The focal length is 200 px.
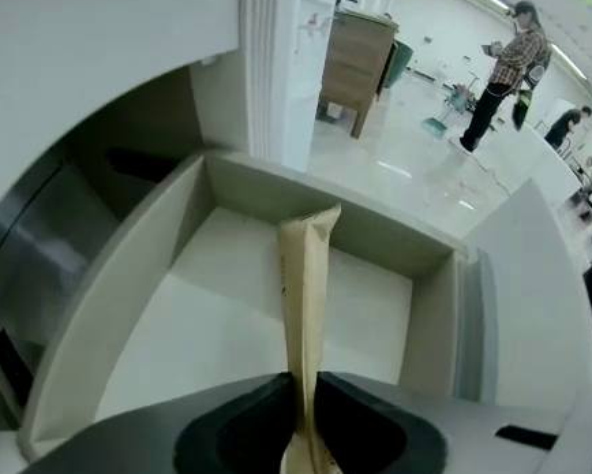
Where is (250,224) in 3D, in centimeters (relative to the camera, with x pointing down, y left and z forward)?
(-1.2, 4.2, 19.1)

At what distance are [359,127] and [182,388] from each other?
1.512 metres

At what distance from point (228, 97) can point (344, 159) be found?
3.816ft

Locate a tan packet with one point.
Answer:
[308,287]

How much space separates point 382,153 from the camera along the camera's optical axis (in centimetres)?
131.1

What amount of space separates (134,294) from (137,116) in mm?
179

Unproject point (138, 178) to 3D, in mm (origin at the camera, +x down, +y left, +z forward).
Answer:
(-84, 207, 238)

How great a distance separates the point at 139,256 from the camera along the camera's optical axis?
123 millimetres

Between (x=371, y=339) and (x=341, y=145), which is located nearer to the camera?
(x=371, y=339)

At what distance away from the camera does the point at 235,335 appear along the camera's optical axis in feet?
0.454

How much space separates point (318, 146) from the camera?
1231 millimetres

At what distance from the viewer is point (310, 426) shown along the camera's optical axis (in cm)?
8.1

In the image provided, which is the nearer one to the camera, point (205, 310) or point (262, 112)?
point (205, 310)

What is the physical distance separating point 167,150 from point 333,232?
195 mm

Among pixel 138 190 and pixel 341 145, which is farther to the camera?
pixel 341 145

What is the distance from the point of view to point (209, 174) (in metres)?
0.173

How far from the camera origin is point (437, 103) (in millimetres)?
2562

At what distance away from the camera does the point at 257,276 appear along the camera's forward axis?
0.165m
